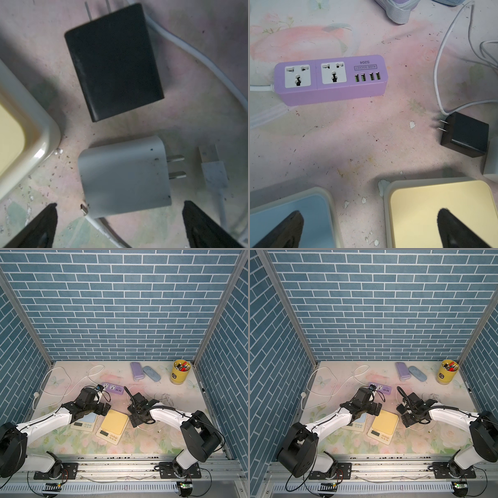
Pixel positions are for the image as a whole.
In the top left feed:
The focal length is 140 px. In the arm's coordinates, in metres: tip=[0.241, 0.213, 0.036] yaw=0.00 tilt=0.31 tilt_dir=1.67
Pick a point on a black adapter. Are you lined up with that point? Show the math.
Black adapter: at (114, 62)
Going straight down, the gripper lands at: (118, 185)
Gap right in the image ≈ -0.003 m
Gap up in the image ≈ 0.088 m
Image right, in the arm's axes = (cos(yaw), sin(yaw)) = (cos(0.00), sin(0.00)) = (1.000, 0.000)
Image up, in the arm's axes = (-sin(yaw), cos(yaw)) = (0.000, 1.000)
Move = gap right * image right + gap up * image up = -0.003 * (1.000, 0.000) + 0.088 * (0.000, 1.000) = (-0.003, 0.088) m
New position = tip + move = (0.241, 0.213) + (-0.003, 0.088) = (0.238, 0.301) m
Distance to move = sqrt((-0.003)^2 + 0.088^2) = 0.088 m
Lined up (within 0.02 m)? 0.088 >= 0.02, so no
